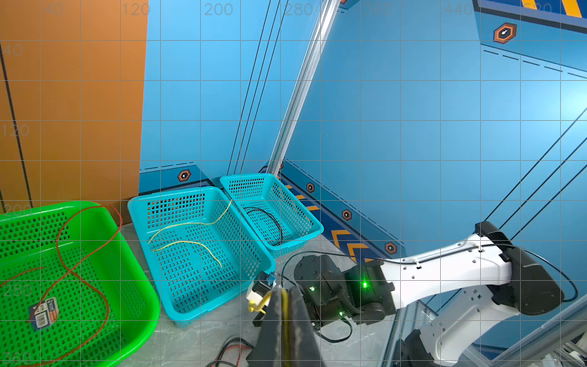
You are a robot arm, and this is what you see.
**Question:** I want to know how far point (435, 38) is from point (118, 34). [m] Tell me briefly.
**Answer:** approx 0.807m

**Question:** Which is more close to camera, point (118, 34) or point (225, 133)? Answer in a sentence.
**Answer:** The nearer one is point (118, 34).

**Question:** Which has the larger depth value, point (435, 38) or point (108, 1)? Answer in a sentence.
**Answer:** I'd go with point (435, 38).

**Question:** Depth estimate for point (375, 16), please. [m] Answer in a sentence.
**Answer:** The depth is 0.714m.

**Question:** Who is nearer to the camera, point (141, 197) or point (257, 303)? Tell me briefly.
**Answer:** Looks like point (257, 303).

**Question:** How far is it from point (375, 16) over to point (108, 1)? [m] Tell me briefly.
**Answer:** Just about 0.729m.

